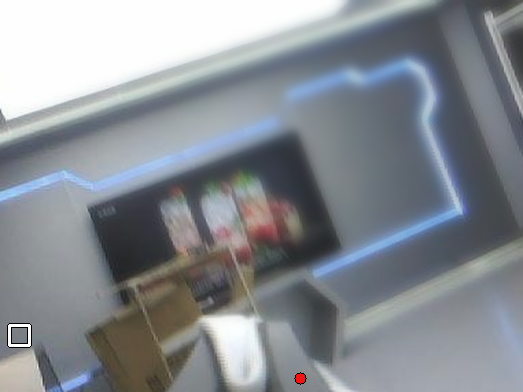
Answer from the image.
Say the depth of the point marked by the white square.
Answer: Depth: 5279 mm.
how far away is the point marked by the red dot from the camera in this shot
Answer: Approximately 94 mm.
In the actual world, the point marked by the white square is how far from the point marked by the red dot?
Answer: It's about 5619 mm.
